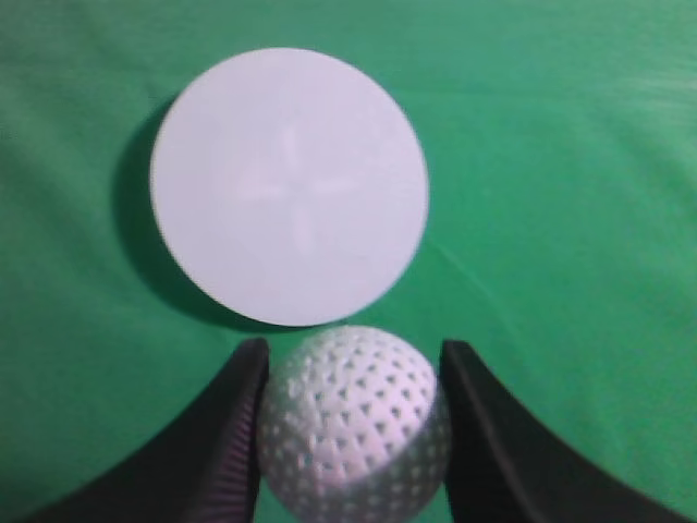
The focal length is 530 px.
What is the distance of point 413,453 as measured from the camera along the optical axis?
0.096 meters

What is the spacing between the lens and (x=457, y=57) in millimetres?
254

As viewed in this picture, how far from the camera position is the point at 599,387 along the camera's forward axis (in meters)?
0.252

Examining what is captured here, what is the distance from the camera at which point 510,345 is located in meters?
0.251

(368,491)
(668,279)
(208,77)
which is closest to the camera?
(368,491)

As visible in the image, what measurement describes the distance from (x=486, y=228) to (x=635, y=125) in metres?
0.086

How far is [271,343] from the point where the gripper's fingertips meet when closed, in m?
0.132

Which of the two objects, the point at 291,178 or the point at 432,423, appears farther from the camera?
the point at 291,178

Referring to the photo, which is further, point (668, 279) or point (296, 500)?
point (668, 279)

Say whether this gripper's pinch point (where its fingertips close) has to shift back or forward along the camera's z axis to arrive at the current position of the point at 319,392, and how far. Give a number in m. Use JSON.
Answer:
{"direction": "back", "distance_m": 0.023}

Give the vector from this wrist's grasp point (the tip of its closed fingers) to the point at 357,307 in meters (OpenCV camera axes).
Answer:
(0.002, -0.002, 0.124)

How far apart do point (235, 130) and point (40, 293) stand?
114 millimetres

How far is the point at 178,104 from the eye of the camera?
0.232 m

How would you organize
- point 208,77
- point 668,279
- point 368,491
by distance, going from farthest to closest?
point 668,279 → point 208,77 → point 368,491

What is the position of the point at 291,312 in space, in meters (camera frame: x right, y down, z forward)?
(-0.026, 0.031, 0.241)

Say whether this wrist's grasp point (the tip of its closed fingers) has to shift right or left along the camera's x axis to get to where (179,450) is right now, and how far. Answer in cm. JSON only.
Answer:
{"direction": "left", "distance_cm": 2.6}

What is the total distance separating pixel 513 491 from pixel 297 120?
199 mm

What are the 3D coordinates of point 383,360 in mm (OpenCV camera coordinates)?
(7, 22, 102)

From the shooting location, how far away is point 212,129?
9.24 inches

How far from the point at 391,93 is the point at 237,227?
95 mm

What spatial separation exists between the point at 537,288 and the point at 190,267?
15.9cm

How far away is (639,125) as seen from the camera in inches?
10.06

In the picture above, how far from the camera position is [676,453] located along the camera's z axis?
0.252 m

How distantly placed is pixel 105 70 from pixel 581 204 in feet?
0.750

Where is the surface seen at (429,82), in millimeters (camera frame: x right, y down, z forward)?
(38, -76, 253)

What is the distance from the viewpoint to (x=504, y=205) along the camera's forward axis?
25.3cm
